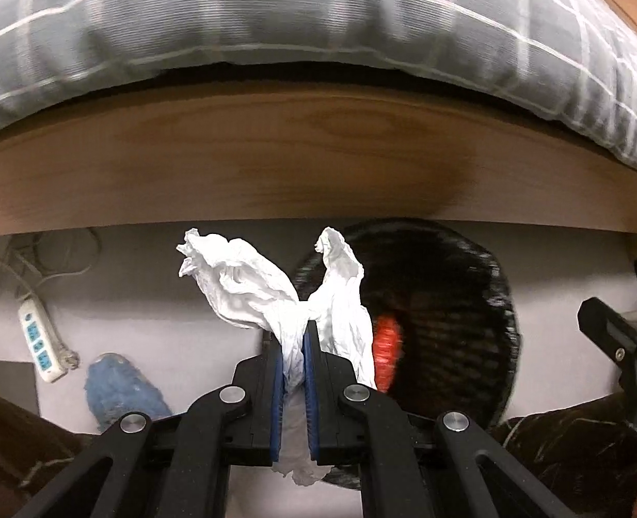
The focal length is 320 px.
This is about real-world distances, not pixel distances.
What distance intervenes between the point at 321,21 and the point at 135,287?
550mm

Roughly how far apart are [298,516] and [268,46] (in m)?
0.651

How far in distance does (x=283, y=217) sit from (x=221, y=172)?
97mm

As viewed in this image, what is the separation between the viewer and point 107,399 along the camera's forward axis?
1.354 feet

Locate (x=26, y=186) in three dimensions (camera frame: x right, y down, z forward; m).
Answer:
(-0.255, -0.065, 0.185)

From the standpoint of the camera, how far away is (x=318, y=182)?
24.9 centimetres

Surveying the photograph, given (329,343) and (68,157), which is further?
(68,157)

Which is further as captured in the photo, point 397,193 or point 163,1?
point 397,193

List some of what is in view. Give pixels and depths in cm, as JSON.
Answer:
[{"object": "white power strip", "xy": [36, 339], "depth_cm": 41.9}, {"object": "pale floor", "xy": [149, 291], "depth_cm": 51.1}, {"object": "round trash bin", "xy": [461, 322], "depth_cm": 37.7}, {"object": "blue slipper", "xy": [118, 385], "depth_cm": 42.4}, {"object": "crumpled white tissue", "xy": [253, 291], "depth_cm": 10.8}]

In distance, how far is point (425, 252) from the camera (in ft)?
1.143

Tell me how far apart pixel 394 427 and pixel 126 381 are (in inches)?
20.54

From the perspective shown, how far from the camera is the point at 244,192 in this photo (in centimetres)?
25.5

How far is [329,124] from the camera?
0.182 m

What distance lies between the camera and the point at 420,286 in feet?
1.323

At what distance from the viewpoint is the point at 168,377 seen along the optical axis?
0.475 meters

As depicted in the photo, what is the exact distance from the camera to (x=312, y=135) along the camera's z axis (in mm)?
192

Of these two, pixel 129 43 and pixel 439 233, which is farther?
pixel 439 233

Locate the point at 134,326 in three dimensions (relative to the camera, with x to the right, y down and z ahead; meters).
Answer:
(-0.324, 0.122, 0.489)
